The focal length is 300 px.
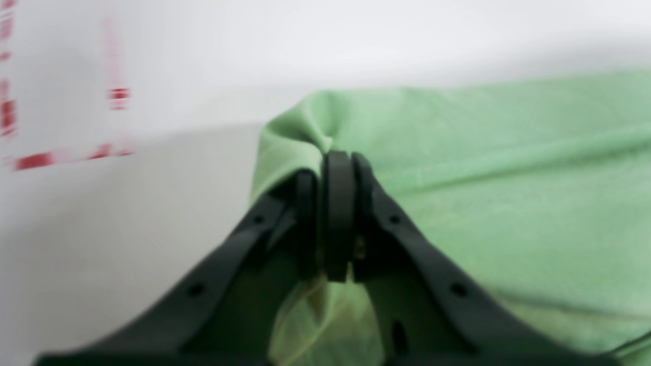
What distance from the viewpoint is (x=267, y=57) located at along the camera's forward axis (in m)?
0.195

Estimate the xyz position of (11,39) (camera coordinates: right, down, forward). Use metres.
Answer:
(-0.213, -0.097, 0.207)

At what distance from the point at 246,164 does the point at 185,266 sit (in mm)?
70

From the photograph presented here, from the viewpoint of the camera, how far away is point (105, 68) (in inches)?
7.86

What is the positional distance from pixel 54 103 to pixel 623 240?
1.119ft

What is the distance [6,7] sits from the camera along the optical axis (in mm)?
210

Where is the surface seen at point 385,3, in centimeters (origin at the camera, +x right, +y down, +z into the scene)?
(3.9, -11.5, 19.6)

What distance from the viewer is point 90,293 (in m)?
0.181

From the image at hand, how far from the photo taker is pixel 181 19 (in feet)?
0.661

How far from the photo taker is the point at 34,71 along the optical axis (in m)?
0.202

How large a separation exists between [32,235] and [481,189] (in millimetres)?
265

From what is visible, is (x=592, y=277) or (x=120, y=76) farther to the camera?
(x=120, y=76)

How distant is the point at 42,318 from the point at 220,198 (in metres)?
0.129

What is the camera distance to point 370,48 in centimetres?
19.3

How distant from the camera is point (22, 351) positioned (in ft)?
0.584

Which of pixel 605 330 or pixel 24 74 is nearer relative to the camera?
pixel 605 330

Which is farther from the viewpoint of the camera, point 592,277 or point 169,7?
point 169,7

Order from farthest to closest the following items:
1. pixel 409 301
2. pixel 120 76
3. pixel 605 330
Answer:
1. pixel 120 76
2. pixel 605 330
3. pixel 409 301

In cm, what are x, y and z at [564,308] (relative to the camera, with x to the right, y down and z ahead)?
(11.7, 6.1, 14.3)

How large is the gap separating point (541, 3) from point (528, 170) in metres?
0.119

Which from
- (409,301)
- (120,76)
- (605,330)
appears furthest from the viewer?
(120,76)

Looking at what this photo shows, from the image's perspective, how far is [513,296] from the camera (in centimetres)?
14.3

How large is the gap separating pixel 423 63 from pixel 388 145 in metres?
0.072
